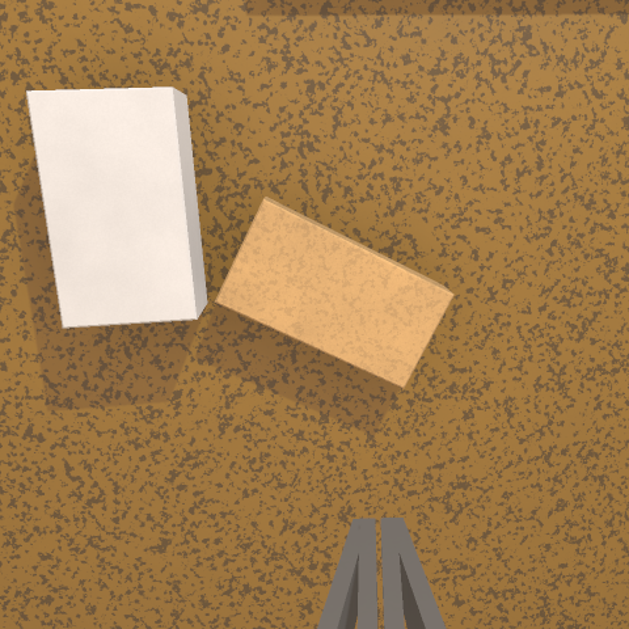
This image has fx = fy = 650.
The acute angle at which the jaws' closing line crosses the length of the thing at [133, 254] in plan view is 89°.
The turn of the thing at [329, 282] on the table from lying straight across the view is 26°.
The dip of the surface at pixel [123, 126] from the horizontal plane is 0°.
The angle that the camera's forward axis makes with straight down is 13°.
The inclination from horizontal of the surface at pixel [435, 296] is 1°.
